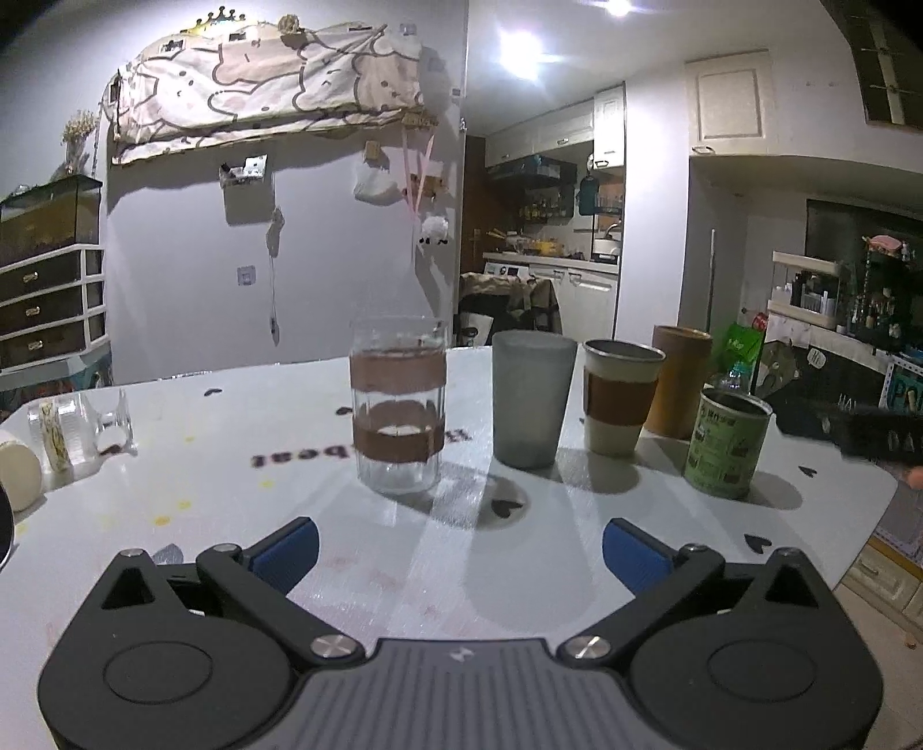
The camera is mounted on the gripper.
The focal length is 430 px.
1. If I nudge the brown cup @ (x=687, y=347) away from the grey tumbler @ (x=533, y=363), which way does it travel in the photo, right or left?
right
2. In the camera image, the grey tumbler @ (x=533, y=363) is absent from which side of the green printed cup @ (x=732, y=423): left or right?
right
